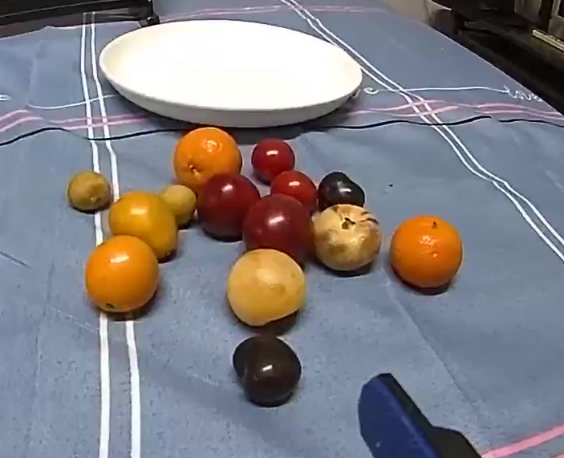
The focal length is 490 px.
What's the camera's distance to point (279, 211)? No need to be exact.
Seen from the camera, point (279, 211) lies at a depth of 26 cm.
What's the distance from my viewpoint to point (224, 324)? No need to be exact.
Looking through the camera, point (224, 324) is about 25 cm away.
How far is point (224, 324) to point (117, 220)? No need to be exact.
Point (117, 220) lies at a distance from point (224, 324) of about 8 cm.
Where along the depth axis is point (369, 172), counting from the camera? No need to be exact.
The camera's distance to point (369, 172) comes out to 37 cm.
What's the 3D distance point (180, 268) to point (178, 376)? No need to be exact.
The 3D distance between point (180, 268) and point (178, 376) comes to 7 cm.
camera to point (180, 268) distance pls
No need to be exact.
The distance between the lens and point (180, 268) is 27 cm.
